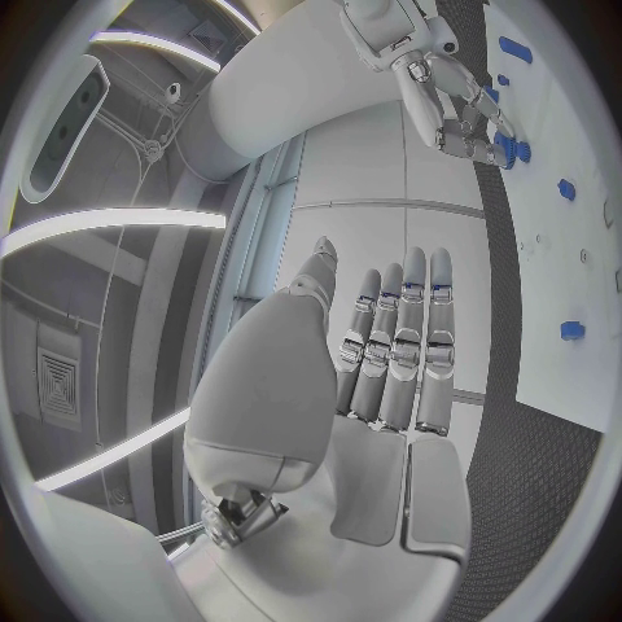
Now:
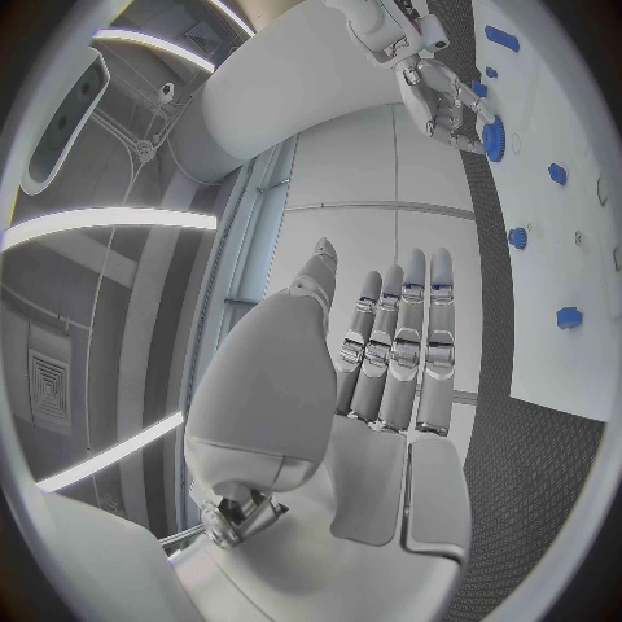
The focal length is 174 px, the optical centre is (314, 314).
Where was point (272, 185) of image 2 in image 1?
[280, 183]
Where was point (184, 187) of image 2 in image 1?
[192, 186]
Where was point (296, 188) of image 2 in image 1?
[304, 186]
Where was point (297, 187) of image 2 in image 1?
[305, 184]
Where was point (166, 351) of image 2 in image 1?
[176, 348]
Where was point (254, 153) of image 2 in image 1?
[261, 151]
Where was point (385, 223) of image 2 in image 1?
[394, 221]
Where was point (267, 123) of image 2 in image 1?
[274, 121]
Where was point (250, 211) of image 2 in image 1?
[259, 209]
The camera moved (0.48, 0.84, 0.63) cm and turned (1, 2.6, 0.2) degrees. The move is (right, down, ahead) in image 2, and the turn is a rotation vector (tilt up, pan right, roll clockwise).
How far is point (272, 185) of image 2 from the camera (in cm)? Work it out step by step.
Match in image 1: (280, 183)
Lens distortion: too large to triangulate
Depth ≈ 176.7 cm
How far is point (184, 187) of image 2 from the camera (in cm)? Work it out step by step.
Match in image 1: (192, 186)
Lens distortion: too large to triangulate
Depth ≈ 154.5 cm
